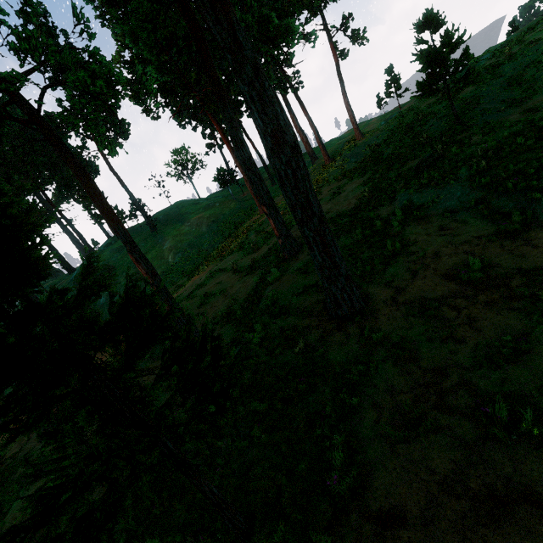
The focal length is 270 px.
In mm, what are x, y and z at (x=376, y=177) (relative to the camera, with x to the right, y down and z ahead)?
(7321, -6550, 18969)

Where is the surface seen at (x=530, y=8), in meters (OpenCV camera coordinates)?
(68.62, -69.74, 71.88)

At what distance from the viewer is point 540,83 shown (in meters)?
15.4

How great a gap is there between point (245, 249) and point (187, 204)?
34909 millimetres

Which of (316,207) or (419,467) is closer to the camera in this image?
(419,467)

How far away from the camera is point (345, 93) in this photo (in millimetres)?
30125

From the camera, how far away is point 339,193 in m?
21.7

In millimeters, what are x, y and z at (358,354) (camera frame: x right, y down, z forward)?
(2016, 1917, 6293)

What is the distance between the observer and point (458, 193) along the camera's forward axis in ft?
32.8

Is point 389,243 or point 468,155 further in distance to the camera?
point 468,155

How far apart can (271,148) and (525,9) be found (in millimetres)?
116092

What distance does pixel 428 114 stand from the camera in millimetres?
20734

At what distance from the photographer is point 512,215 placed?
7.37 m

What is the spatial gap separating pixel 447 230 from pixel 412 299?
12.2ft

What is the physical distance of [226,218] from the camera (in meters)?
38.8

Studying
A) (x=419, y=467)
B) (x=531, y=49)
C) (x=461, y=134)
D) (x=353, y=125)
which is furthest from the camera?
(x=353, y=125)

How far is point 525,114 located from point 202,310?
796 inches

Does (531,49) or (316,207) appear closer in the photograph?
(316,207)

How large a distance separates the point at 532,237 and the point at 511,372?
432 cm

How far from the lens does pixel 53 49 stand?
825cm

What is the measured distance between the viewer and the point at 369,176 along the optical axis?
2067 centimetres

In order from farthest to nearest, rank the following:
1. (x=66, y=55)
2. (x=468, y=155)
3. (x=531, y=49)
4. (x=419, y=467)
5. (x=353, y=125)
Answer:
(x=353, y=125)
(x=531, y=49)
(x=468, y=155)
(x=66, y=55)
(x=419, y=467)

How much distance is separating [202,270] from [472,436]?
85.6ft
